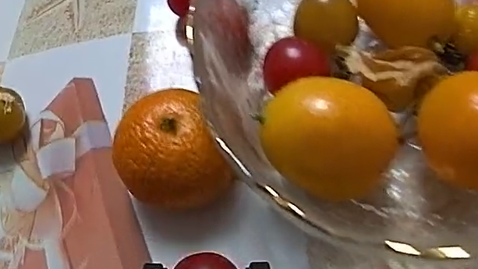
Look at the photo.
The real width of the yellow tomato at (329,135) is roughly 36 mm.
